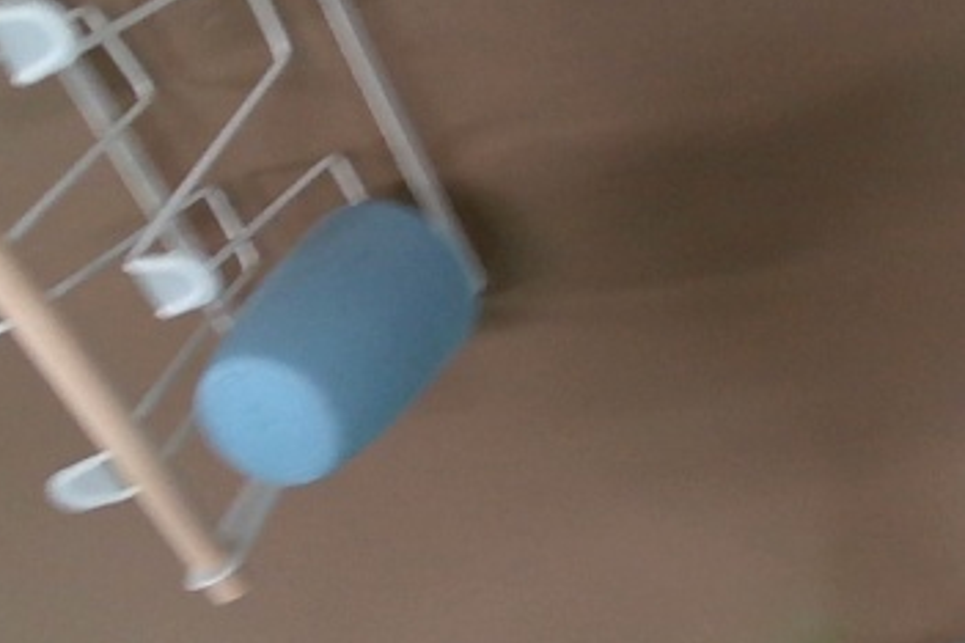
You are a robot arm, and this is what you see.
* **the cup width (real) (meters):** 0.07
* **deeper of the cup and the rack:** rack
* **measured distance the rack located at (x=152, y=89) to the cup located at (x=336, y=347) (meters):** 0.18
